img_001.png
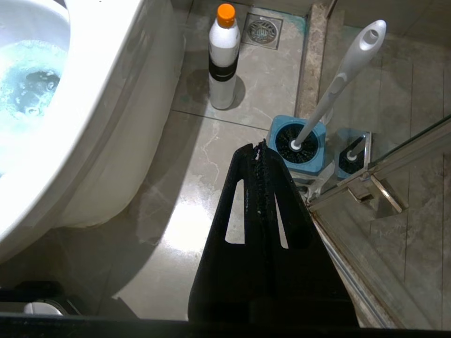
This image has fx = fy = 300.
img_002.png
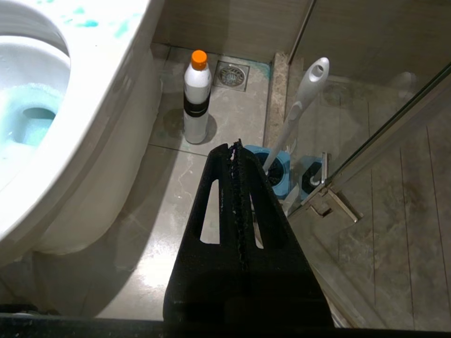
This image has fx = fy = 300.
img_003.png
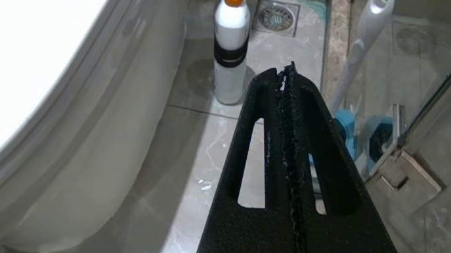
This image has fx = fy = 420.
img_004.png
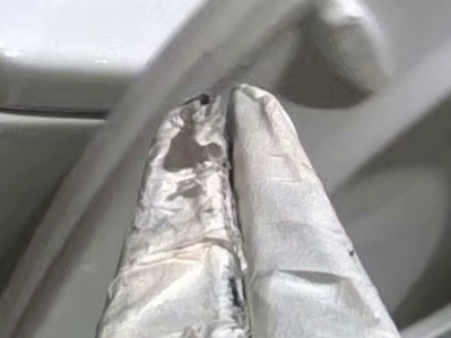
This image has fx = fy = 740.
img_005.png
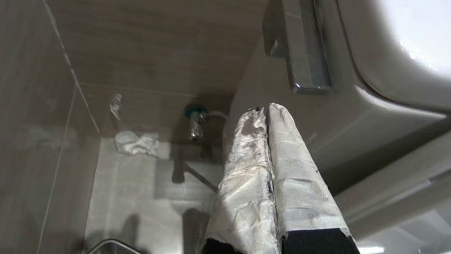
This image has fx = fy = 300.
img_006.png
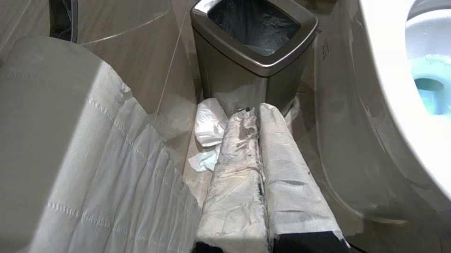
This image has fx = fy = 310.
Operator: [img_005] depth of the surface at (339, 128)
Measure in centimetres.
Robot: 18.9cm
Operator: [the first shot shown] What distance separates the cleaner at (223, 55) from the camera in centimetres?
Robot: 56.0cm
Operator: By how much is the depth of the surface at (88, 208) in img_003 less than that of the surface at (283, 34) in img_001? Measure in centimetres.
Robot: 15.5cm
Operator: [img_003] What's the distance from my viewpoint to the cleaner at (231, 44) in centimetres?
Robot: 69.1cm
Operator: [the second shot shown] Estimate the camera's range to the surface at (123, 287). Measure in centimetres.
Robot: 64.2cm
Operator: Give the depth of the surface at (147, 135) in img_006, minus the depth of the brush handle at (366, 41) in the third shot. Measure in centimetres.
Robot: -22.4cm
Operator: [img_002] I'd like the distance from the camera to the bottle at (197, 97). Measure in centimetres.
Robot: 63.9cm
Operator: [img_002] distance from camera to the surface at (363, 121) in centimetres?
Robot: 35.7cm
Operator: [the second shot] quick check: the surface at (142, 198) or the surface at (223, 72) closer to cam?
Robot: The surface at (142, 198)
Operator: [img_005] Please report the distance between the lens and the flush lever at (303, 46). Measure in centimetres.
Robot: 19.0cm
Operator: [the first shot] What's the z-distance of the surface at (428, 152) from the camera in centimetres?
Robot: 28.1cm
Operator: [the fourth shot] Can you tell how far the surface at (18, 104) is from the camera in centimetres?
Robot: 25.4cm
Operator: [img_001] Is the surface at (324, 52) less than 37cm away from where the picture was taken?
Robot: No
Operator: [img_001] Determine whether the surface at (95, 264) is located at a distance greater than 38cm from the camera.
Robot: Yes
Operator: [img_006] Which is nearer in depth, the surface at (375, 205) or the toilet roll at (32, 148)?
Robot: The toilet roll at (32, 148)
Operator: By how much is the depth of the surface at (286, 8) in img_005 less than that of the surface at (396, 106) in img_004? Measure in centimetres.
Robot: 4.5cm
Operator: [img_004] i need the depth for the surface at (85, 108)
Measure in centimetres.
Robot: 26.1cm
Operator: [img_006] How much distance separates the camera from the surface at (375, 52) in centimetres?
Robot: 39.2cm
